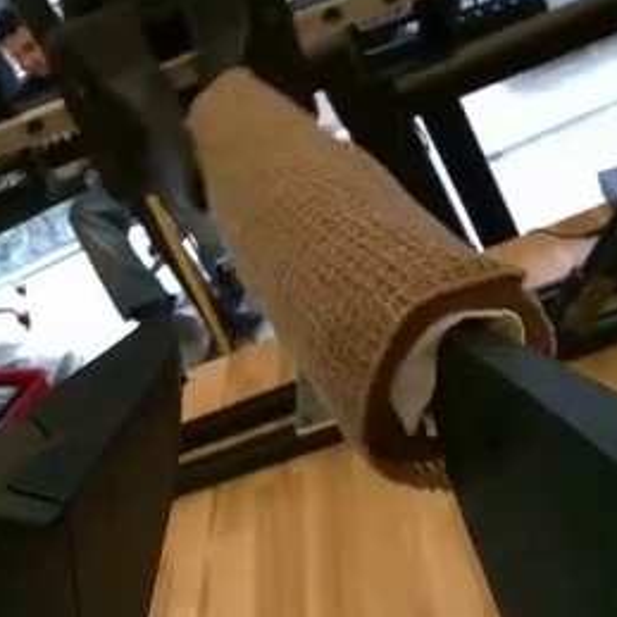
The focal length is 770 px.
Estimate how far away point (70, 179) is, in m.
0.251
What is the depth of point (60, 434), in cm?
7.1
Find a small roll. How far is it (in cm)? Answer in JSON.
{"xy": [356, 272], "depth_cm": 11.1}
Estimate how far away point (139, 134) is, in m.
0.211
